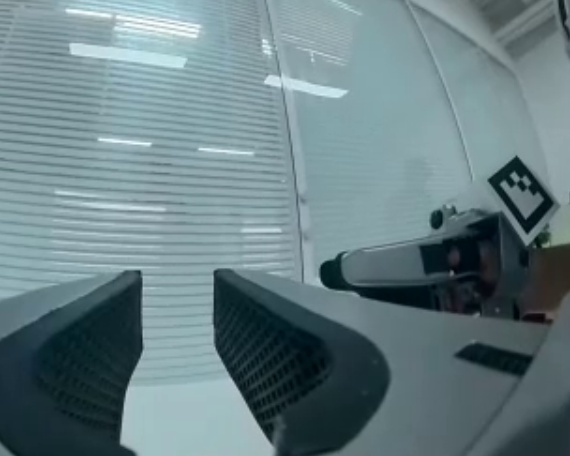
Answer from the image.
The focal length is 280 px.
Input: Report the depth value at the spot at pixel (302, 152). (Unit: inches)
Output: 32.2 inches.
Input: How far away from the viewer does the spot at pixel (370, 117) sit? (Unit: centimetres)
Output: 100.8 centimetres.
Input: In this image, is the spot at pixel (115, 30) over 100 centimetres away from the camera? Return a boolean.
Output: False
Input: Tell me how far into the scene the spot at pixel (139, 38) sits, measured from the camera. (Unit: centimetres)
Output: 57.2 centimetres.
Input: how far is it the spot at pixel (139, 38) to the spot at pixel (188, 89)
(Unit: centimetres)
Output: 20.7 centimetres.
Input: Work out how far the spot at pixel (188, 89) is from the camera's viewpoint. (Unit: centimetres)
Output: 64.7 centimetres.
